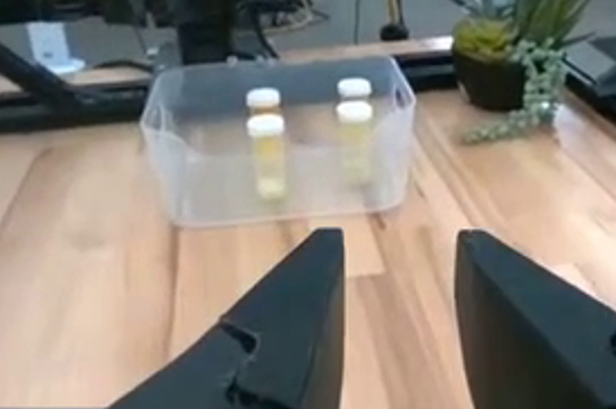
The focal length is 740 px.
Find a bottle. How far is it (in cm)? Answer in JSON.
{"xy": [266, 126], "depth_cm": 53.6}
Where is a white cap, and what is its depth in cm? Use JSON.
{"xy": [356, 91], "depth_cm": 59.1}
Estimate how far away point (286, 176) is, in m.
0.521
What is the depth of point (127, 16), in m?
0.523
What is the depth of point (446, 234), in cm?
50.7
